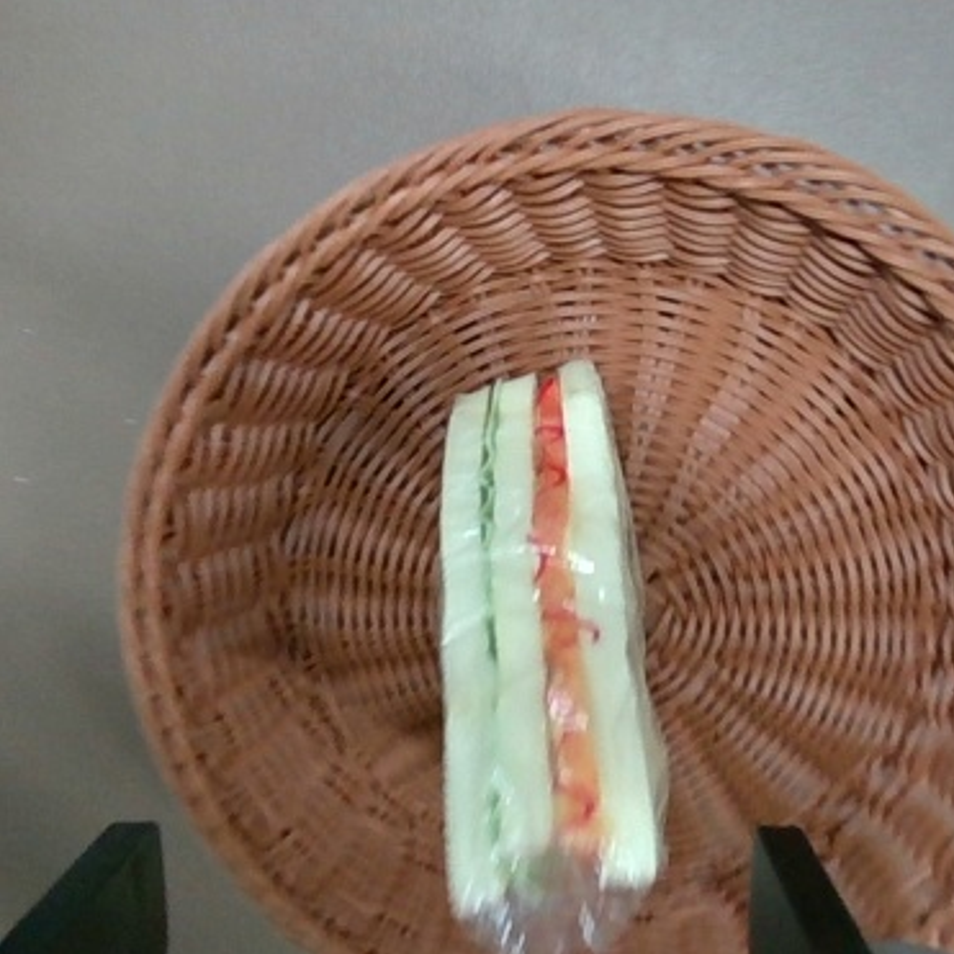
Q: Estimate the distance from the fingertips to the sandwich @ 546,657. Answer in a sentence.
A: Measured at the fingertips, my distance to the sandwich @ 546,657 is 3.5 inches.
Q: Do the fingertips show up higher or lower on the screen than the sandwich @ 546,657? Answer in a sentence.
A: In the photo, the fingertips appear lower than the sandwich @ 546,657.
